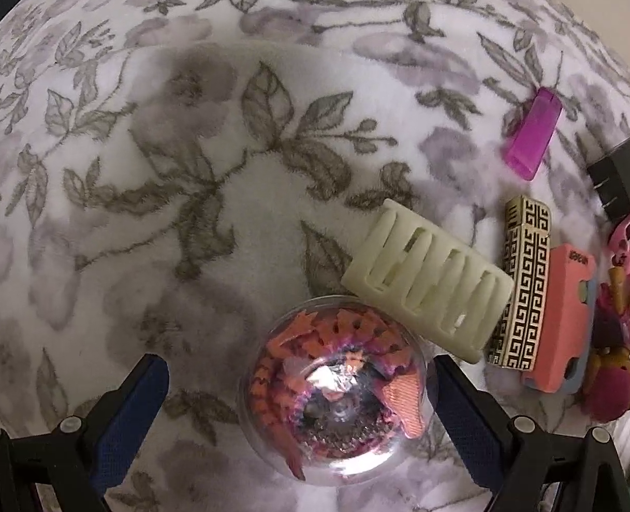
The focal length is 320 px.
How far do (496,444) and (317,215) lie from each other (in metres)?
0.109

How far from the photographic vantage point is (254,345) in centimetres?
12.6

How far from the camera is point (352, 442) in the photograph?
0.092 metres

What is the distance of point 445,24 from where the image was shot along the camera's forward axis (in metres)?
0.162

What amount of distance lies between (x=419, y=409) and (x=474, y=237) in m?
0.084

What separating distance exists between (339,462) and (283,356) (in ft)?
0.140

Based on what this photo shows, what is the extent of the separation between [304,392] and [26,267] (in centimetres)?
17.1

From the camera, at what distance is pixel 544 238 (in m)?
0.122

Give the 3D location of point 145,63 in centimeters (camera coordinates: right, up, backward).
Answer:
(-9.9, 11.8, -14.6)

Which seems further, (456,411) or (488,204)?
(488,204)

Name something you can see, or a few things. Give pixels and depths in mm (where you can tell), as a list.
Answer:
- floral blanket [141,171]: 138 mm
- clear round container [337,389]
- cream slotted rack [425,275]: 88 mm

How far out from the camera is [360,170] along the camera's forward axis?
141 millimetres

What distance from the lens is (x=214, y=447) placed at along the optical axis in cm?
11.7

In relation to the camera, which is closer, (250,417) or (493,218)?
(250,417)

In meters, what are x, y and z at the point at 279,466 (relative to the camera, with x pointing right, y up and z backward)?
(-0.012, -0.074, -0.094)

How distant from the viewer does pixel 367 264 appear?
0.088 metres

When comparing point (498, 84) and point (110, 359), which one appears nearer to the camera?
point (110, 359)

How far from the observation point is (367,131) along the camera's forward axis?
144mm
